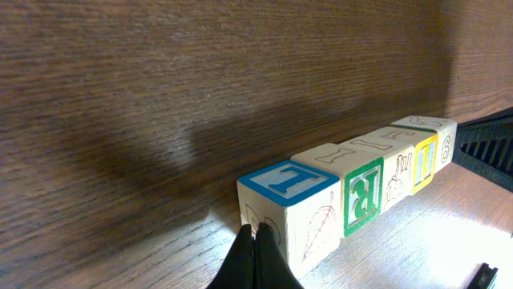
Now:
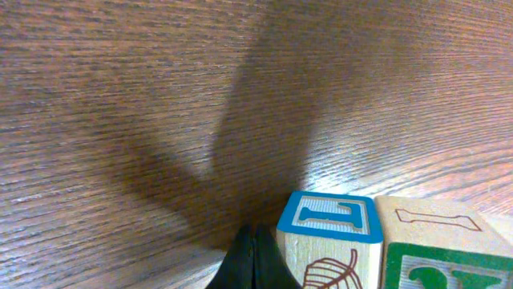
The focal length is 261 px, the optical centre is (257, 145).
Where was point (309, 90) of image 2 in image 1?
[157, 50]
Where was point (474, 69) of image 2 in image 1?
[374, 31]
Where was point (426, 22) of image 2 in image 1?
out of view
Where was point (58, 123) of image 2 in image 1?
out of view
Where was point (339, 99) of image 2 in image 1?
[205, 62]
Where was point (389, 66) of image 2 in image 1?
[269, 23]
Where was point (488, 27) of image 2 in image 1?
out of view
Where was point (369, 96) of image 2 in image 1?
[247, 59]
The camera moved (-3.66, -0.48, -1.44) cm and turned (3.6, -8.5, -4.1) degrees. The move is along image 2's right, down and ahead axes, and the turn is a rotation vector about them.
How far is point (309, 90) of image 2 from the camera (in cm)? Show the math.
In image 1: (157, 50)
Lens distortion: small
Corrected for the turn = (157, 50) rotated by (-3.6, 8.5, 4.1) degrees = (207, 67)
Shift in x = 207 - 309 = -102 px
Pixels from centre = 207 - 257 = -50 px
Depth = (focal length · move right - pixels from centre · move ahead) / shift = (261 · (-3.66) - (-50) · (-1.44)) / (-102) = (-955.26 - 72) / (-102) = -1027.26 / (-102) = 10.1 cm
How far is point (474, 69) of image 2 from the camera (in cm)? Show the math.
In image 1: (374, 31)
Lens distortion: small
Corrected for the turn = (374, 31) rotated by (-3.6, 8.5, 4.1) degrees = (428, 52)
Shift in x = 428 - 474 = -46 px
Pixels from centre = 428 - 257 = 171 px
Depth = (focal length · move right - pixels from centre · move ahead) / shift = (261 · (-3.66) - 171 · (-1.44)) / (-46) = (-955.26 - (-246.24)) / (-46) = -709.02 / (-46) = 15.4 cm
